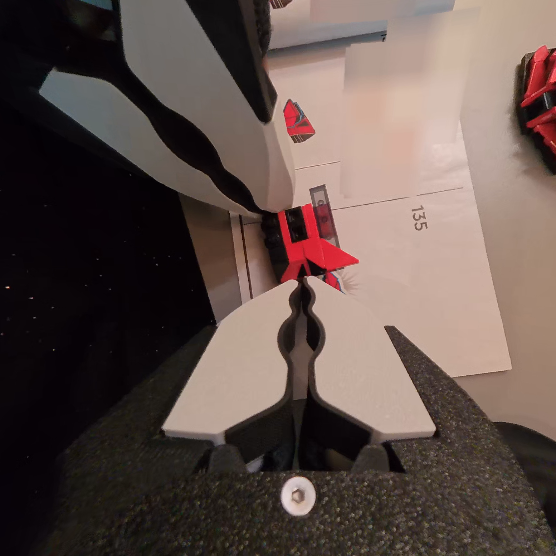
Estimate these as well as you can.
What's the distance from my viewpoint to the subassembly located at (304, 247)? (Unit: centimetres) Roughly is fine.
13 cm.
What's the distance from my viewpoint to the spot at pixel (47, 288)? (Unit: centimetres) Roughly is fine.
14 cm.
What's the distance from my viewpoint to the spot at pixel (228, 256)? (Unit: centimetres) Roughly is fine.
16 cm.
